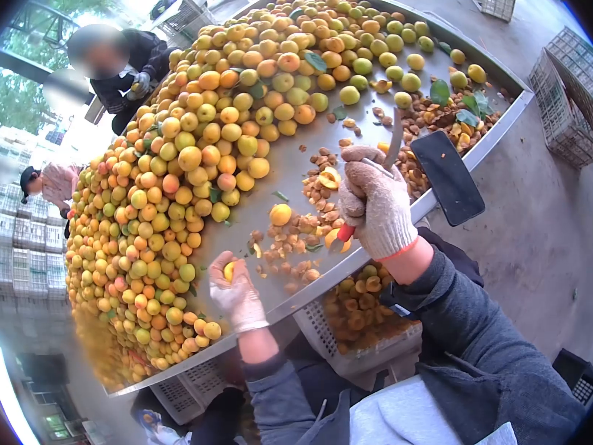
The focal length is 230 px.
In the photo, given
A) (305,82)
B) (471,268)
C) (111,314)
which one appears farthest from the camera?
(111,314)

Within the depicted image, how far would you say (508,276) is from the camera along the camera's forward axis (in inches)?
27.67

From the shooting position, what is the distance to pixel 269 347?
30.9 centimetres

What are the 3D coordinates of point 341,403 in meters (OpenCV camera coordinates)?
(0.086, 0.342, 0.325)

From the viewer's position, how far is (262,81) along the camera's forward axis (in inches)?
16.82

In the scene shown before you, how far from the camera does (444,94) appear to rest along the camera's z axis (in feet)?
1.137

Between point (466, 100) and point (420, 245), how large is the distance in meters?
0.379

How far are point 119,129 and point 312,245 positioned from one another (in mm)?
1083

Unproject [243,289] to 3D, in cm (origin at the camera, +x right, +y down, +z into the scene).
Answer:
(-7.5, 9.5, 30.7)

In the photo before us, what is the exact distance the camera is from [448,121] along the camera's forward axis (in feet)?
1.160

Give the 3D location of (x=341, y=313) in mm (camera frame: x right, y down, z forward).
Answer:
(143, 287, 673)

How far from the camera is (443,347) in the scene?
0.757ft

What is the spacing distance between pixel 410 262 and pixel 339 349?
0.518 m

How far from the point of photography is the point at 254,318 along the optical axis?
301mm

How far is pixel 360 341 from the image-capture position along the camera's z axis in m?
0.597

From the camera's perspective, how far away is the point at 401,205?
0.722ft

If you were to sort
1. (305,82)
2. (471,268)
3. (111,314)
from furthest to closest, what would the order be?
(111,314) > (305,82) > (471,268)

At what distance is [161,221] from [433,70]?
2.590 feet

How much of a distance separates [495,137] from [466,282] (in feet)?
1.006

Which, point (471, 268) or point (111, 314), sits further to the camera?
point (111, 314)

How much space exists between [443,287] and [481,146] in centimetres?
28.8
